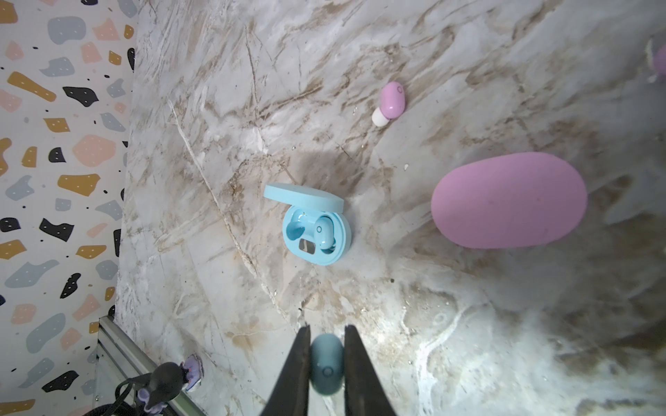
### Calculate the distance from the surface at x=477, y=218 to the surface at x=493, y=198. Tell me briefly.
The Euclidean distance from the surface at x=477, y=218 to the surface at x=493, y=198 measures 1.1 cm.

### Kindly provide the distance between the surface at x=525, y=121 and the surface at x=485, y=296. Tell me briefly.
As the crow flies, the surface at x=525, y=121 to the surface at x=485, y=296 is 9.2 cm.

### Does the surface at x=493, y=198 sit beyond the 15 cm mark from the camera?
nope

